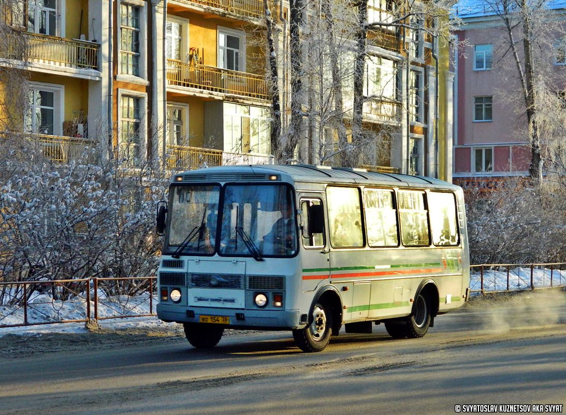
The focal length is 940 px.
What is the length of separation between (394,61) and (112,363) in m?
29.4

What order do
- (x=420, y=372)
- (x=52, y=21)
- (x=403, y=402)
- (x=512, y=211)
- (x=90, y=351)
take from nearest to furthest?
(x=403, y=402)
(x=420, y=372)
(x=90, y=351)
(x=52, y=21)
(x=512, y=211)

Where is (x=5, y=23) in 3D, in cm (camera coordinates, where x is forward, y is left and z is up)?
(2155, 633, 420)

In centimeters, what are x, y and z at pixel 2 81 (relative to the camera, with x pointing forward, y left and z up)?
(2245, 667, 299)

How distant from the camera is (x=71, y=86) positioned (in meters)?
30.8

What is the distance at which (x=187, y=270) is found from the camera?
1428 cm

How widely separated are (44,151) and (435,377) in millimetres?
16583

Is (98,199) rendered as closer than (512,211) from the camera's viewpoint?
Yes

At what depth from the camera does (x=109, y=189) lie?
857 inches

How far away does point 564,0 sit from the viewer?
61.9 m

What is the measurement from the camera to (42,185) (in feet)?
64.2

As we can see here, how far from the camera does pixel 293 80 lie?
101 feet

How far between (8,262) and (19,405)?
32.2ft

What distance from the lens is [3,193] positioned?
18062 millimetres

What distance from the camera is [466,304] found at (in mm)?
25172

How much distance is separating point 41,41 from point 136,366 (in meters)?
18.7

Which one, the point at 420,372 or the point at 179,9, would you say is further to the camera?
the point at 179,9

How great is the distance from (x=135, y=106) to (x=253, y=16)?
24.0 feet

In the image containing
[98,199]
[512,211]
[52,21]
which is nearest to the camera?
[98,199]

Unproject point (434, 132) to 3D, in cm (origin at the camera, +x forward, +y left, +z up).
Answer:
(5119, -823, 406)

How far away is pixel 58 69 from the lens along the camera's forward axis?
96.2 ft

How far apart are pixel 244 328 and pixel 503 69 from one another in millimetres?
49109

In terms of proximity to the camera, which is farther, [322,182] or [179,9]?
[179,9]
